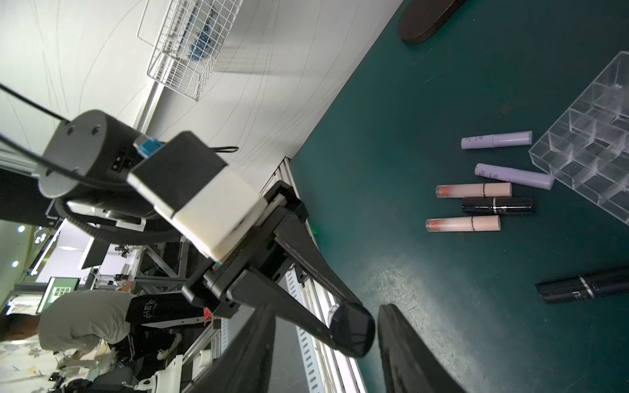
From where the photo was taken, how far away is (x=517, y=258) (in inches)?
10.63

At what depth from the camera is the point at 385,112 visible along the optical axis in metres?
0.51

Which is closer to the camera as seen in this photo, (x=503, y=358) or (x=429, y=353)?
(x=429, y=353)

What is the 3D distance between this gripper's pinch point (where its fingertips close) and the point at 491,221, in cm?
29.5

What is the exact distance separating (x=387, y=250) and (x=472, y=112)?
0.26m

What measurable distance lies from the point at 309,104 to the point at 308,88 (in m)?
0.04

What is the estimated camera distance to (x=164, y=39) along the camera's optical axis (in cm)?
44.8

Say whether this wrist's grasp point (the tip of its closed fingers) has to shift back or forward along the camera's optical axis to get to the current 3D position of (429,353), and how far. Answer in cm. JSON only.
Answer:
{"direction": "back", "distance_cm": 2.9}

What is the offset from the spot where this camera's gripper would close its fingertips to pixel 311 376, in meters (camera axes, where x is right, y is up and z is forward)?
(-0.019, -0.284, 0.331)

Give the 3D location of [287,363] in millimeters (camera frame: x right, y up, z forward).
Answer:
(-74, -349, 481)

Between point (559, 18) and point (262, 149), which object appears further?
point (262, 149)

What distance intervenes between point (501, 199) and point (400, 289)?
0.19m

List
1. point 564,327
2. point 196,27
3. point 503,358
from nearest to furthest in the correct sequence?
point 564,327 → point 503,358 → point 196,27

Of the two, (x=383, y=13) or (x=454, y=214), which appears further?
(x=383, y=13)

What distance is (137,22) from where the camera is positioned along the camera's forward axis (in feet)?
1.47

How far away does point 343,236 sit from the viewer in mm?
477

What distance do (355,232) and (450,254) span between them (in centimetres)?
17.9

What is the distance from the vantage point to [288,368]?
474mm

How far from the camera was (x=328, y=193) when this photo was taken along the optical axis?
556mm

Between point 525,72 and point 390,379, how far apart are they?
43.5cm

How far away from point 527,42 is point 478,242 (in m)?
0.30

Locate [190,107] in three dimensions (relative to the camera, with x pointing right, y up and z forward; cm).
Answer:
(-34.3, 20.5, 57.7)

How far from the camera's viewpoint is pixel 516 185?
29.3 centimetres

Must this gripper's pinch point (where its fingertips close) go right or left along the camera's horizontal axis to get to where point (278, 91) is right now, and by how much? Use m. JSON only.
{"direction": "left", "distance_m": 0.119}

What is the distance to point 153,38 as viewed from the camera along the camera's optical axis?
481mm

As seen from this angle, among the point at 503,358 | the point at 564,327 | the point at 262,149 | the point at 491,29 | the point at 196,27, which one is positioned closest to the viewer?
the point at 564,327

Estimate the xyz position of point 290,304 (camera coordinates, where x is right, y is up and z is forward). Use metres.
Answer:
(-0.021, -0.072, 0.151)
